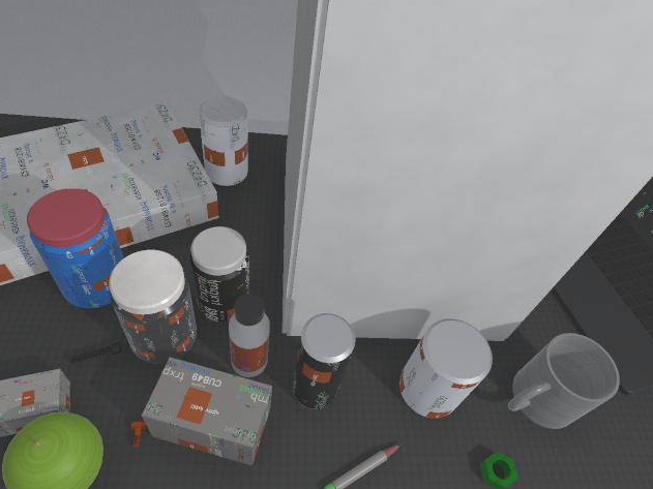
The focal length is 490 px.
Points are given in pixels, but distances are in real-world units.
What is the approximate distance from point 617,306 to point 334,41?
598 mm

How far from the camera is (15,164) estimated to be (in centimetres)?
65.7

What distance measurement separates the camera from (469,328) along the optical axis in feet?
1.72

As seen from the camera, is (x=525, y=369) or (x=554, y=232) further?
(x=525, y=369)

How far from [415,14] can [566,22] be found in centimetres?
9.4

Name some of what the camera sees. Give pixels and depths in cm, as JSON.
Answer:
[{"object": "nut", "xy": [506, 468], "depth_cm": 53.9}, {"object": "jar", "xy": [76, 244], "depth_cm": 51.0}, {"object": "can", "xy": [445, 368], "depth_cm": 49.3}]

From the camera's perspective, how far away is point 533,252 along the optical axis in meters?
0.49

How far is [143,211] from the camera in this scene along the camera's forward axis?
0.64m

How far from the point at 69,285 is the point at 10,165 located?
221 millimetres

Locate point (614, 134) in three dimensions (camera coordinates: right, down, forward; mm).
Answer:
(218, -83, 374)

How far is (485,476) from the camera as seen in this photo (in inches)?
20.93

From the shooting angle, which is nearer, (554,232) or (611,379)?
(554,232)

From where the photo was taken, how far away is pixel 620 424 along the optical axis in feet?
1.96

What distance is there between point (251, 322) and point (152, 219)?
10.00 inches

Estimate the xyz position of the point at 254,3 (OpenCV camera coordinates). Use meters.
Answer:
(-0.365, -1.215, 2.479)

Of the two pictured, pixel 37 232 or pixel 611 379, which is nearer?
pixel 37 232

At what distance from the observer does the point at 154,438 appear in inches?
20.55

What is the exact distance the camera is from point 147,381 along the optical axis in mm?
558
